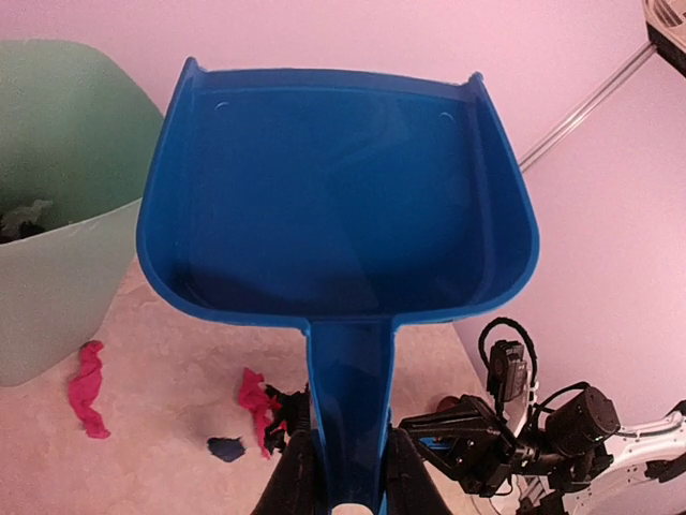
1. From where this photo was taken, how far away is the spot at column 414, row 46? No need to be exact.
22 in.
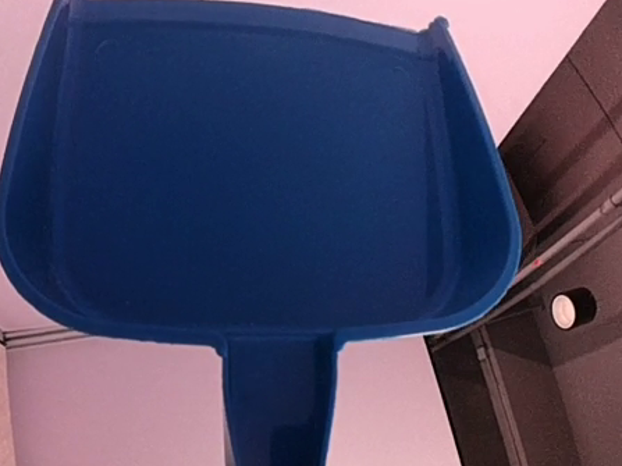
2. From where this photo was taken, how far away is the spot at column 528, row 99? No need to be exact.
27 in.
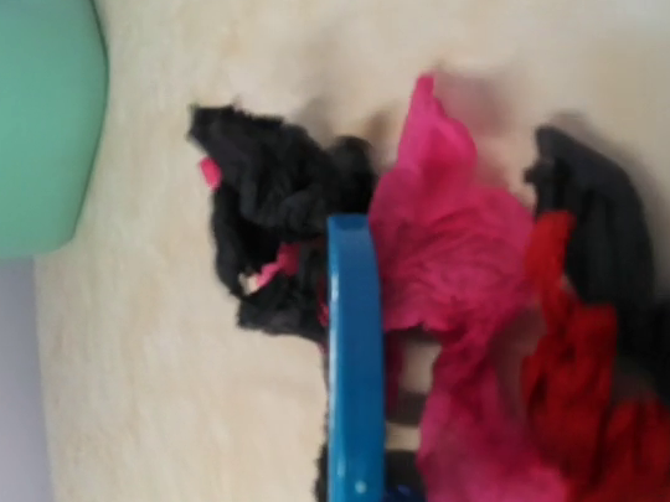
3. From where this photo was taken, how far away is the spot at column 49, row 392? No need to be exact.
21 in.
